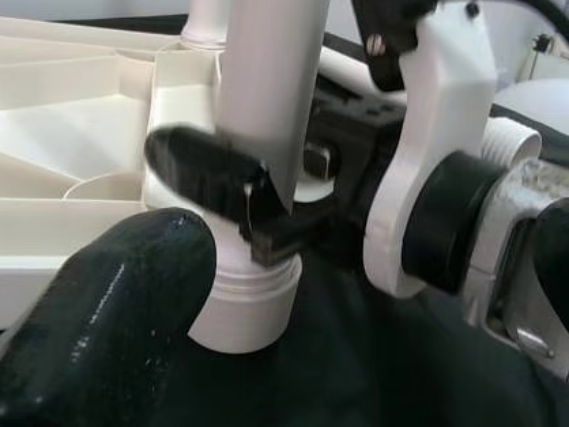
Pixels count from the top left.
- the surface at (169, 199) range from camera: 23.5 cm
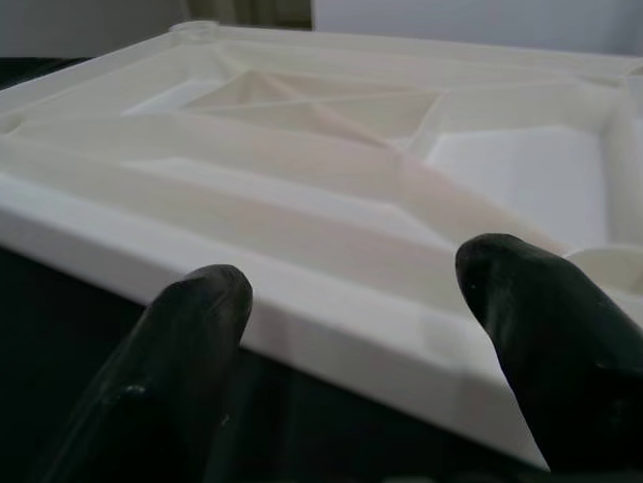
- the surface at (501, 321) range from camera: 8.2 cm
